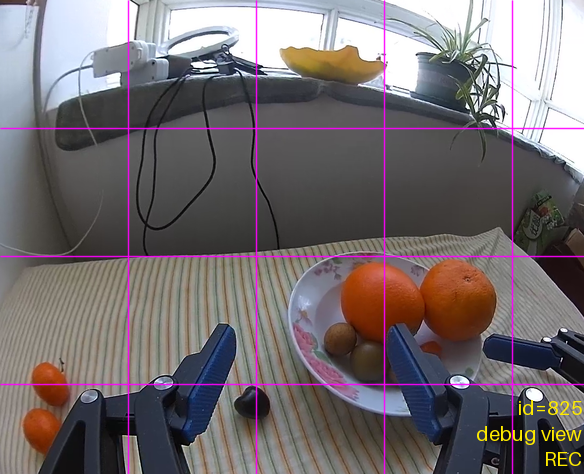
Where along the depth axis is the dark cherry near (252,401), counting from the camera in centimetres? 16.2
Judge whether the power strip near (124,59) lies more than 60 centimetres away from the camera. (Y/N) N
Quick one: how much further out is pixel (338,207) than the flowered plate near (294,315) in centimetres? 28.5
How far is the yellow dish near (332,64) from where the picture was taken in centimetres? 35.9
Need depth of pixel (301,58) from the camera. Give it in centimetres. 37.7
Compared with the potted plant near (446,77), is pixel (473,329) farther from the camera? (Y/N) N
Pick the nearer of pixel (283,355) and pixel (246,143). pixel (283,355)
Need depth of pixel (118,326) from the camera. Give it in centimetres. 21.6
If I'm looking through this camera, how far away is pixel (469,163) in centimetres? 49.8
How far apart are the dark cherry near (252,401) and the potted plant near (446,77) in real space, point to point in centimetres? 61.8
